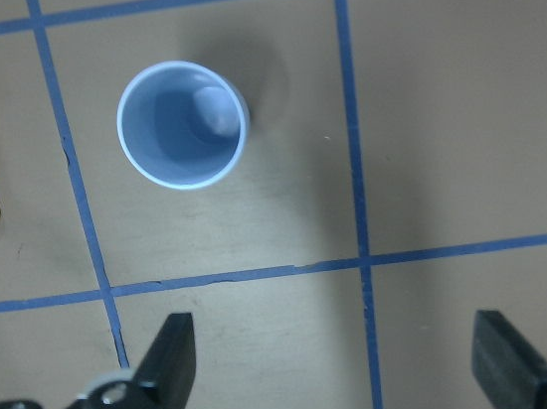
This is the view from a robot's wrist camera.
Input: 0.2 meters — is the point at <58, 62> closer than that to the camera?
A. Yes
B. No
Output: B.
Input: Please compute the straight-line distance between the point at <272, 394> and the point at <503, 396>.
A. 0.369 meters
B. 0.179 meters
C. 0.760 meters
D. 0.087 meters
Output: A.
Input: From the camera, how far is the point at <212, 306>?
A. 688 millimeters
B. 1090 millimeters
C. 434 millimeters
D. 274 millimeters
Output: C.
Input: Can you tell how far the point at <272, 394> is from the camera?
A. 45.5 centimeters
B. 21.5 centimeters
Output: A.
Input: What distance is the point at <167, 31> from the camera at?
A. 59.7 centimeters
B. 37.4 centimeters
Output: B.
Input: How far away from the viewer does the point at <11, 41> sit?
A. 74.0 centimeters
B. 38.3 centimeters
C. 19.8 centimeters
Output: B.
